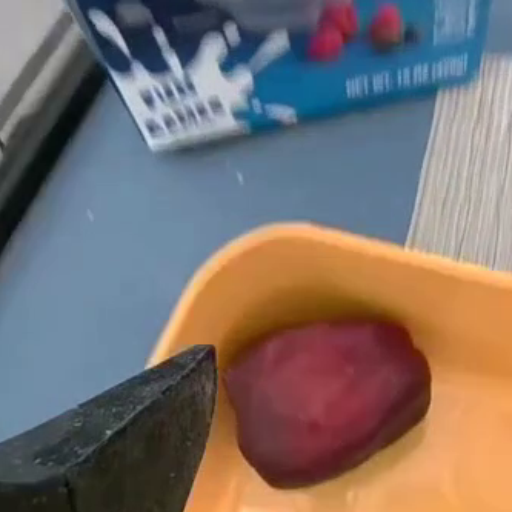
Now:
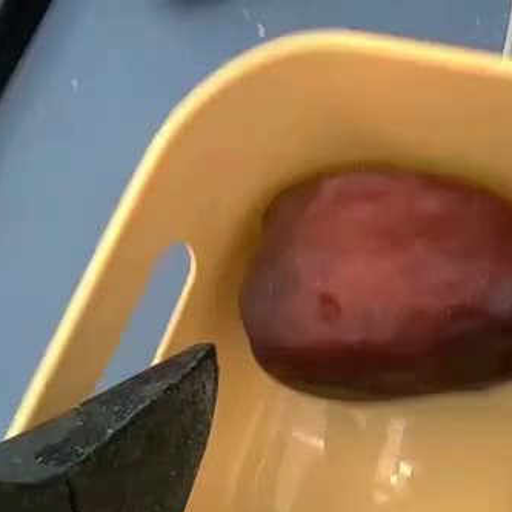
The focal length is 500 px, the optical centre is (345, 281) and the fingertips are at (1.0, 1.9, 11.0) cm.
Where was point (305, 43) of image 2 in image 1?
[282, 232]
